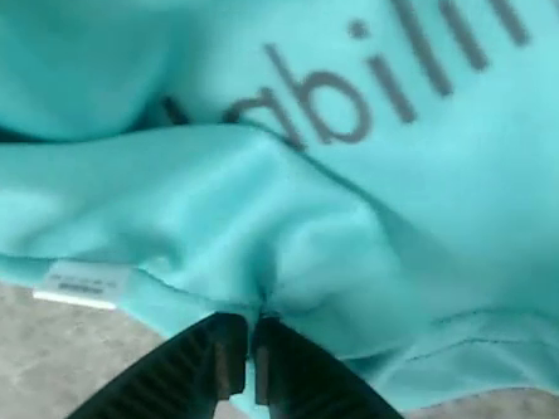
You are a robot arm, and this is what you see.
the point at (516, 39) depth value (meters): 0.086
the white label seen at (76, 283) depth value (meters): 0.114
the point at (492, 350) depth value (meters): 0.115
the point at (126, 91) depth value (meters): 0.099
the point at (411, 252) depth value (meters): 0.107
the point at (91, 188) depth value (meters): 0.105
